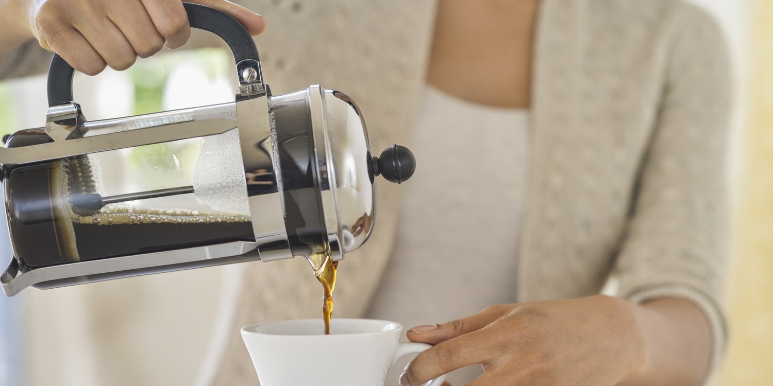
the press lid at column 350, row 170 depth from viewpoint	0.51 m
depth to the plunger rod at column 140, row 195	0.51 m
camera depth of point column 160, row 229	0.52 m
point column 229, row 130 depth value	0.51 m
point-to-point distance the press lid at column 350, row 170–the plunger rod at column 140, row 195	0.13 m
estimated depth of point column 67, row 24	0.56 m
3D distance between point column 229, row 130 and point column 160, row 229	0.07 m
